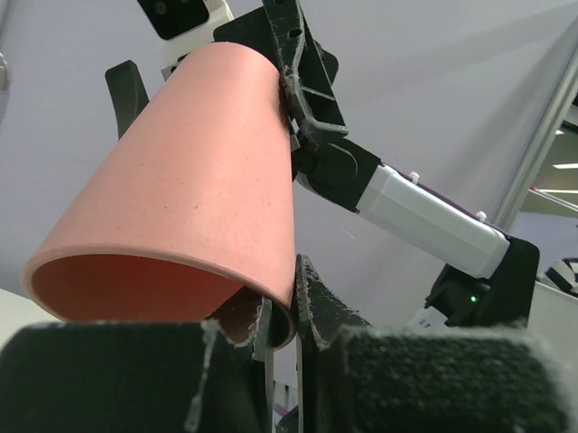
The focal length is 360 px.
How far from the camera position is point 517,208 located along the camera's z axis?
698 mm

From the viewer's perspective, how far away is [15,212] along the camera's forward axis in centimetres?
69.4

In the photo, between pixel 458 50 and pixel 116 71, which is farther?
pixel 458 50

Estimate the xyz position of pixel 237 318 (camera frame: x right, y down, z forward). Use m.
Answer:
(-0.012, 0.023, 0.083)

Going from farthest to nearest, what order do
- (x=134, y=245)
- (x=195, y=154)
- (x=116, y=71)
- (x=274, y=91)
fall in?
(x=116, y=71), (x=274, y=91), (x=195, y=154), (x=134, y=245)

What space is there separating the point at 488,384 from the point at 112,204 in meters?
0.09

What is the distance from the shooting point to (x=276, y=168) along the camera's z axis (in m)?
0.13

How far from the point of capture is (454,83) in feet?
2.18

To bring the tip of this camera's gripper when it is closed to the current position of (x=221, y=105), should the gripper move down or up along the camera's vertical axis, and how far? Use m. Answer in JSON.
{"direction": "up", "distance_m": 0.061}

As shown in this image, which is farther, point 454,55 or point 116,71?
point 454,55

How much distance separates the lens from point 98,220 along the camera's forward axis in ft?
0.30

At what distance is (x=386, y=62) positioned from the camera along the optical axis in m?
0.66

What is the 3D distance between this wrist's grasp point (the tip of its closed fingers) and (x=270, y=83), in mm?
85

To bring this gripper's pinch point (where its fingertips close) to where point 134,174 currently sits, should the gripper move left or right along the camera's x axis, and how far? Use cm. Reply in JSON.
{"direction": "left", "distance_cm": 4.5}

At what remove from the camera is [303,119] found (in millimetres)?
160

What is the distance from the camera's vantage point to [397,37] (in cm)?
65.0

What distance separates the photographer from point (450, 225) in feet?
1.18

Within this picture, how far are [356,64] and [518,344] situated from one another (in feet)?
2.30

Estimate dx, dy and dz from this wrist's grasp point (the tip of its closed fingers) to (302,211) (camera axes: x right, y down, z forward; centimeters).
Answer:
(2.4, -3.4, 52.7)

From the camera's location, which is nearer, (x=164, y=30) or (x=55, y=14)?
(x=164, y=30)

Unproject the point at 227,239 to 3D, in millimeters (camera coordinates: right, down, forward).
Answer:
(-16, 5, 94)

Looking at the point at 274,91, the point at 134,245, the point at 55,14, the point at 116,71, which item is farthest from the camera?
the point at 55,14

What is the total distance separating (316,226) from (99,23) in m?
0.56

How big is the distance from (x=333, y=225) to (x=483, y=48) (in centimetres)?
43.4

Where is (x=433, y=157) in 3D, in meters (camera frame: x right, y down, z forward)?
(0.280, -0.122, 0.684)

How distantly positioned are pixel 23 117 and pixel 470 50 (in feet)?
2.82

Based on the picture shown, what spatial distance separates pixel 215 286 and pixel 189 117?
0.223ft
